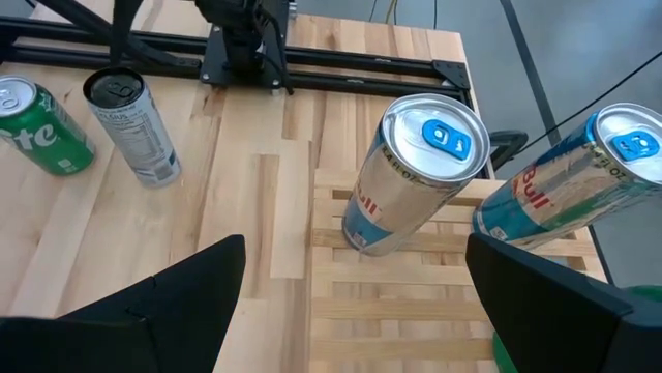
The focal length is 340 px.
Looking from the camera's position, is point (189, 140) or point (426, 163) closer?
point (426, 163)

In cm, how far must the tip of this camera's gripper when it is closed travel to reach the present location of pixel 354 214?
12.0

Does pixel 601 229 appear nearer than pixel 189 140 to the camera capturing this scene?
No

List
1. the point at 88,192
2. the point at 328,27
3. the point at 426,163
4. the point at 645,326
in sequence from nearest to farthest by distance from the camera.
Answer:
the point at 645,326, the point at 426,163, the point at 88,192, the point at 328,27

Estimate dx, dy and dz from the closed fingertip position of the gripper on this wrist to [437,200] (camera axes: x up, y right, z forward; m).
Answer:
(0.013, 0.043, 0.060)

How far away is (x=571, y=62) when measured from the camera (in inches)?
79.04

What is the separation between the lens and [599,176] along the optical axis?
17.8 cm

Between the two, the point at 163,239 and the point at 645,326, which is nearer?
the point at 645,326

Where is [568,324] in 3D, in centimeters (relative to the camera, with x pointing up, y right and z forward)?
(-2.7, 4.8, 6.8)

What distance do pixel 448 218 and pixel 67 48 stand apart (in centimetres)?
61.1

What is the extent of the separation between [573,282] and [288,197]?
1.346ft

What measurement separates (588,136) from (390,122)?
0.112 m

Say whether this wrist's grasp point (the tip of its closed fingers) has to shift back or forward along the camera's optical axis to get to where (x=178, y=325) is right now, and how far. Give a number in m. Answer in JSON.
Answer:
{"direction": "back", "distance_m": 0.040}

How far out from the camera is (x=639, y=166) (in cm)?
17.0

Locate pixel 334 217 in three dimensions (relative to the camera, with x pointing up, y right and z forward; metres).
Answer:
(-0.023, 0.005, 0.281)

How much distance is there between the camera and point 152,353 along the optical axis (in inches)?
2.39

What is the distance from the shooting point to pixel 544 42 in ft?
6.771

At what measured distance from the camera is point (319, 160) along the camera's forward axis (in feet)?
1.636

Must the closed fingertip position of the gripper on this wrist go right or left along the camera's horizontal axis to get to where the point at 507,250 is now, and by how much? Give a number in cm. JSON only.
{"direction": "right", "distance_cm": 3.7}

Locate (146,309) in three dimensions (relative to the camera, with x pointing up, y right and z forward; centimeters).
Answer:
(-2.2, -3.3, 6.1)

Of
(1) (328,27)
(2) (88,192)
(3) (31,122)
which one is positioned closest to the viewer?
(3) (31,122)

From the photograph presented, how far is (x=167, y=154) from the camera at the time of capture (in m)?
0.411

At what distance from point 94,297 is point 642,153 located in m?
0.499

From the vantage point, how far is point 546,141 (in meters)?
1.697

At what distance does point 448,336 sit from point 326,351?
0.092 m

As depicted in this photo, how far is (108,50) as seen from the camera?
530 millimetres

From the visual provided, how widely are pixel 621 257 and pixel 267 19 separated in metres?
1.734
